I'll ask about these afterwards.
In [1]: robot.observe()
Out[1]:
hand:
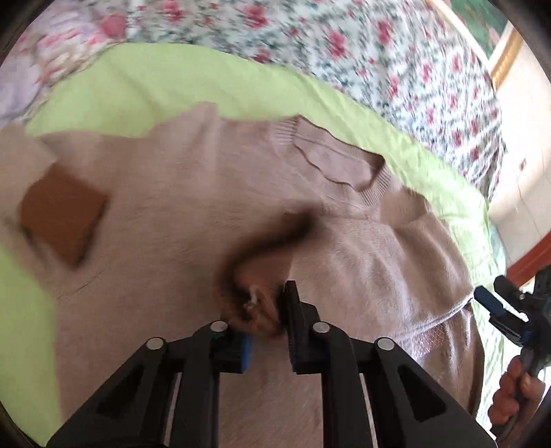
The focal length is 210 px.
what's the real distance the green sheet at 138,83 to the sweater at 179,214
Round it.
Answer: About 19 cm
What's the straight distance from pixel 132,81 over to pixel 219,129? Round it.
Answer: About 14 cm
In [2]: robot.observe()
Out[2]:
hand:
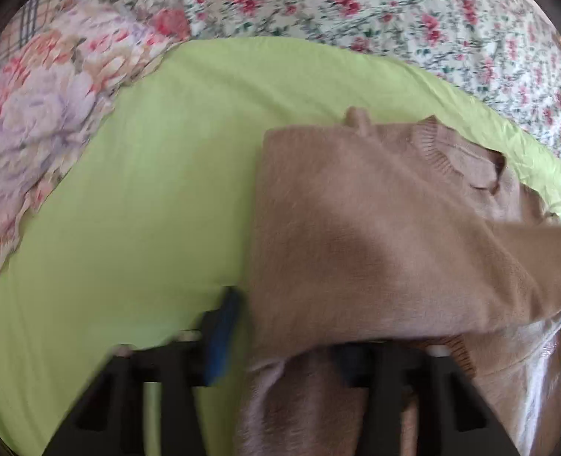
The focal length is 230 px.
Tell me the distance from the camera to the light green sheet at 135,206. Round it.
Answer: About 15 cm
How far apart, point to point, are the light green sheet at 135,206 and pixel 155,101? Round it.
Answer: About 14 cm
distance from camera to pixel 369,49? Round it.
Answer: About 26 cm
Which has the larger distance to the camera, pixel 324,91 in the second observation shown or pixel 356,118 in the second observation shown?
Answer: Pixel 324,91 in the second observation shown
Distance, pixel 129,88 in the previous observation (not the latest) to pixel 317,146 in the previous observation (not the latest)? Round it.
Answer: About 23 cm
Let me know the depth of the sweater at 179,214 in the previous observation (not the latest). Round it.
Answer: About 14 cm
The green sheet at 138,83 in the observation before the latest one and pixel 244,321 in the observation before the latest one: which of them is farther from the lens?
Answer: The green sheet at 138,83 in the observation before the latest one
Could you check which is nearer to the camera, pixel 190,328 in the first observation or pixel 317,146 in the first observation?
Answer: Pixel 190,328 in the first observation
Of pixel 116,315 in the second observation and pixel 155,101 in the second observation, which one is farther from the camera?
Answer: Pixel 155,101 in the second observation
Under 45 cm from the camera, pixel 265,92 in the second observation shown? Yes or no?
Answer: Yes
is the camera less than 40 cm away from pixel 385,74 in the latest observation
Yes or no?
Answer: Yes
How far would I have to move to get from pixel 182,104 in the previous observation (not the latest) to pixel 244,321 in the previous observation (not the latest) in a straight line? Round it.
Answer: About 21 cm
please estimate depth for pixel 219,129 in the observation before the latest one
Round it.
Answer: About 18 cm
